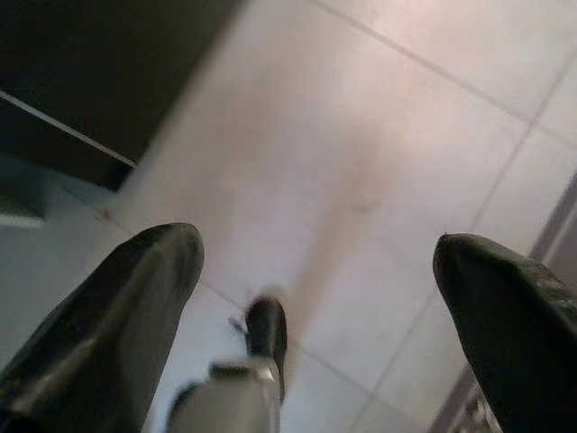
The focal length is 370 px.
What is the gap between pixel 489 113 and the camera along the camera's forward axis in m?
0.630

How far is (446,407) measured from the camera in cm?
59.0

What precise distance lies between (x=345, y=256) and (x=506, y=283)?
0.555 m

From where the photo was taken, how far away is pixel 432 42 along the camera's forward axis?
2.126 ft

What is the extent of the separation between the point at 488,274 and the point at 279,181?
56.2 centimetres

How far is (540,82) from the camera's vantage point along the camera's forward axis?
0.646 metres

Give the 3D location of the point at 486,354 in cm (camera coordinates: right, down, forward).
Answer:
(4.4, 3.2, 8.1)

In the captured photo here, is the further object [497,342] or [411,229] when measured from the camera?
[411,229]

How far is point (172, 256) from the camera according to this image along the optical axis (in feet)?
0.274

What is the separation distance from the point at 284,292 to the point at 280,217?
0.419ft

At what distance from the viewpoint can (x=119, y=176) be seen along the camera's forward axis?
2.092 feet

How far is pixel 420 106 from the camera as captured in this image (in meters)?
0.631

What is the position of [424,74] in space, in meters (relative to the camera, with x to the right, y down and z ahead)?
(0.237, -0.242, 0.638)

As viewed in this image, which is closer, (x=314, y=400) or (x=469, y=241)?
(x=469, y=241)

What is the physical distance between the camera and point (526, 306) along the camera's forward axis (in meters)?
0.067

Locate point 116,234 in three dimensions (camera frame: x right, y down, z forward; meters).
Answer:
(-0.301, 0.039, 0.637)

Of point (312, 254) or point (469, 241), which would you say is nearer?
point (469, 241)

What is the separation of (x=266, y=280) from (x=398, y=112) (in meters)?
0.370

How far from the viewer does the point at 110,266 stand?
0.069 m

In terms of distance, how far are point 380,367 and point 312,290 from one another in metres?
0.167

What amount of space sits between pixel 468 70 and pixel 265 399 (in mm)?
624
